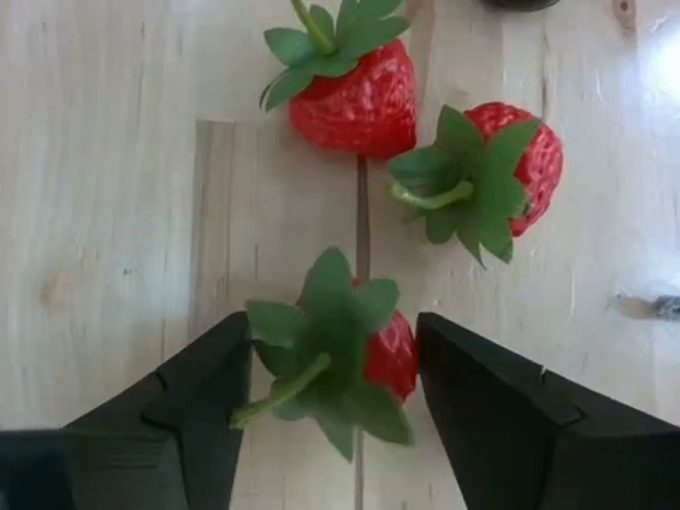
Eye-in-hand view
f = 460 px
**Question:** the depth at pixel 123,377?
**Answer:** 11.0 cm.

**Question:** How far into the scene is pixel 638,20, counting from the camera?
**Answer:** 14.9 cm.

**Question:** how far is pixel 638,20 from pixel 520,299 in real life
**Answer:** 9.6 cm.

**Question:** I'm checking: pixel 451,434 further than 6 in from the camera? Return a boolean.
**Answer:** False

